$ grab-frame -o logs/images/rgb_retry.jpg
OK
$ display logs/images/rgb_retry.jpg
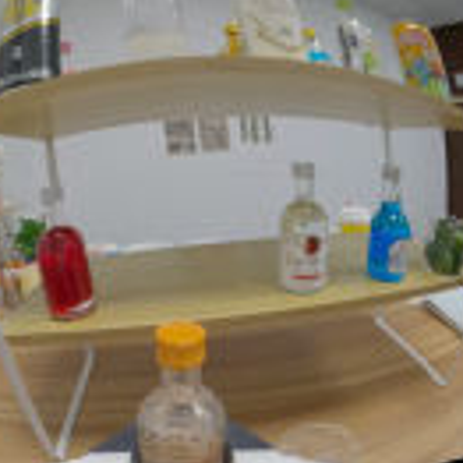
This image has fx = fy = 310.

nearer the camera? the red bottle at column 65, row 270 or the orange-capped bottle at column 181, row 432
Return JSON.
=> {"estimate": "orange-capped bottle"}
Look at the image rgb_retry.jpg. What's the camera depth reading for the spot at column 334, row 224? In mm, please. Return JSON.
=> {"estimate_mm": 2265}
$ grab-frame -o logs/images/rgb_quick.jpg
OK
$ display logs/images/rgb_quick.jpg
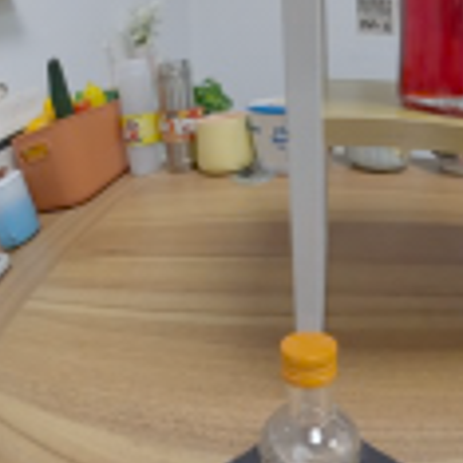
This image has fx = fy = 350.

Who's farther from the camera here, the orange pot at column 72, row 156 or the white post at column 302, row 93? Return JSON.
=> {"estimate": "orange pot"}
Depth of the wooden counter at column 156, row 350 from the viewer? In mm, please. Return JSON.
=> {"estimate_mm": 242}
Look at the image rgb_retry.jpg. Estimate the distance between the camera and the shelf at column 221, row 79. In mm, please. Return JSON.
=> {"estimate_mm": 192}
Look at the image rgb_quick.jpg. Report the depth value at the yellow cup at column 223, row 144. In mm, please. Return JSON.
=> {"estimate_mm": 533}
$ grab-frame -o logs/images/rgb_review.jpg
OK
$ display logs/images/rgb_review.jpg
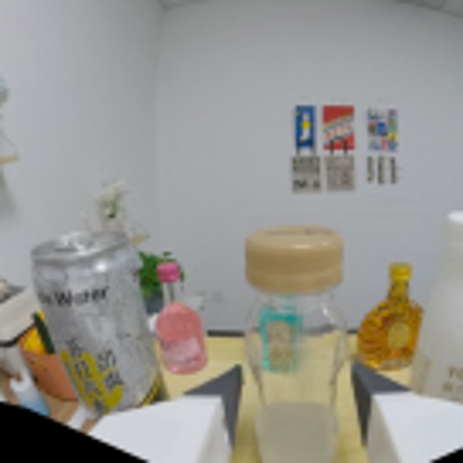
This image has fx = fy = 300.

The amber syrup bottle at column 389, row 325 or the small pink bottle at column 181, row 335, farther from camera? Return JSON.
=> {"estimate": "small pink bottle"}
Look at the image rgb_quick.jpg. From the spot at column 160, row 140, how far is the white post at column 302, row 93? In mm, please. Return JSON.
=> {"estimate_mm": 531}
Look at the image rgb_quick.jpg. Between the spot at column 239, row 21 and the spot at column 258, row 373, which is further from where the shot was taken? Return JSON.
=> {"estimate": "spot at column 239, row 21"}
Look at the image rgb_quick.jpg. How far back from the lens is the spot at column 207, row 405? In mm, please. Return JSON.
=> {"estimate_mm": 193}
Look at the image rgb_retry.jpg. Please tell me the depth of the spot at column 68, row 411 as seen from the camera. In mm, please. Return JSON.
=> {"estimate_mm": 278}
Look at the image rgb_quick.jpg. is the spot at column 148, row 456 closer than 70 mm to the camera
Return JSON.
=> {"estimate": false}
